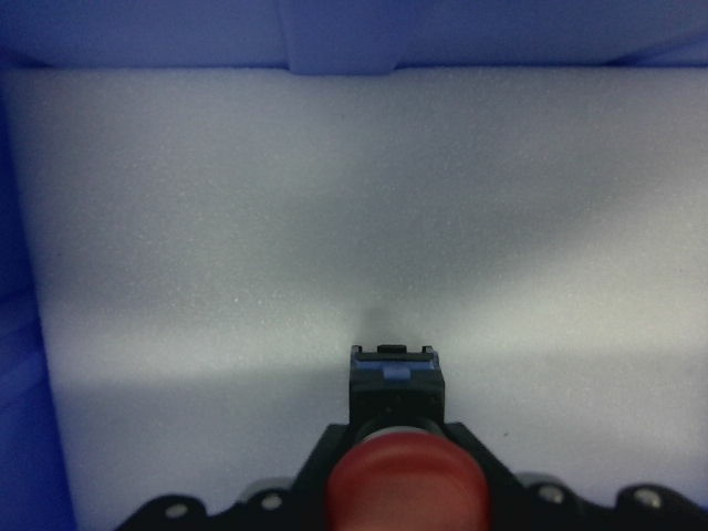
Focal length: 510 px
the point at (615,23) depth estimate - 5 inches
Distance (the point at (384,425), the point at (185,402)) - 3 inches
point-to-point distance the point at (344,105)–the point at (266,500) - 5 inches
depth reading for the point at (139,106) - 7 inches
the point at (185,402) distance from viewpoint - 8 inches
